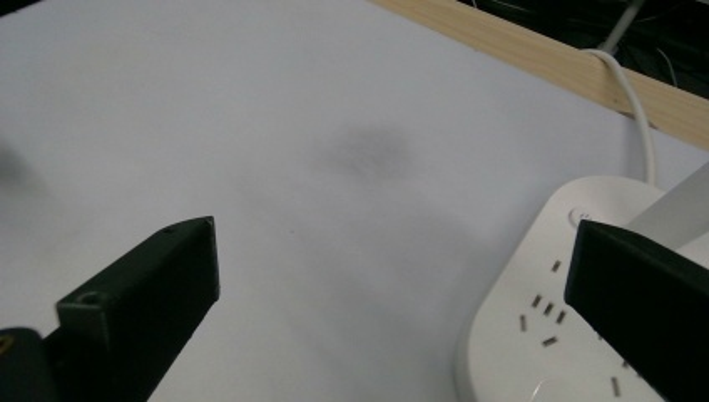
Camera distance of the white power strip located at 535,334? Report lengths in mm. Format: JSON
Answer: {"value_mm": 172}
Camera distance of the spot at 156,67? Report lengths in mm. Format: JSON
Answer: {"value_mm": 332}
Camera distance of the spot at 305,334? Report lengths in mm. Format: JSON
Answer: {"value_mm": 204}
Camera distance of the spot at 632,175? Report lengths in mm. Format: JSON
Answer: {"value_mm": 257}
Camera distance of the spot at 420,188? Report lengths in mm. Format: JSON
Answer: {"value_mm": 254}
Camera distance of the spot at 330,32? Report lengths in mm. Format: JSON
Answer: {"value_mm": 355}
